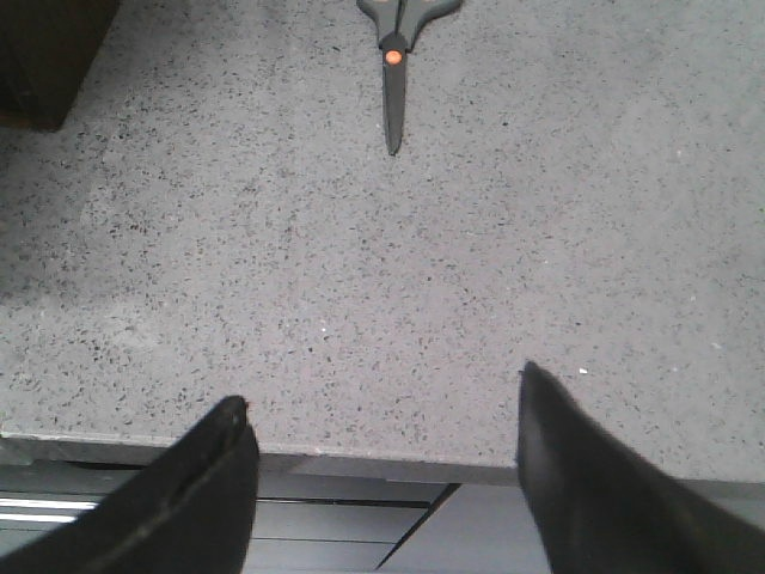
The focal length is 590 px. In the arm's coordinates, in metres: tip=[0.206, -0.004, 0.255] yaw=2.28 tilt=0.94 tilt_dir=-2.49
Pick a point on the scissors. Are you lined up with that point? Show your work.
Scissors: at (399, 35)
Spot straight below the gripper: (364, 552)
Offset right in the image: about 0.022 m
Offset up in the image: about 0.320 m
Image right, in the arm's axes = (cos(yaw), sin(yaw)) = (cos(2.28), sin(2.28)) = (-0.651, 0.759)
Image up, in the arm's axes = (-sin(yaw), cos(yaw)) = (-0.759, -0.651)
Move = offset right * image right + offset up * image up = 0.022 * (-0.651, 0.759) + 0.320 * (-0.759, -0.651) = (-0.257, -0.192) m
Goal = tip + move = (0.206, -0.004) + (-0.257, -0.192) = (-0.051, -0.196) m
Length of the move = sqrt((-0.257)^2 + (-0.192)^2) = 0.321 m
Lined up (within 0.02 m)? 0.321 >= 0.02, so no
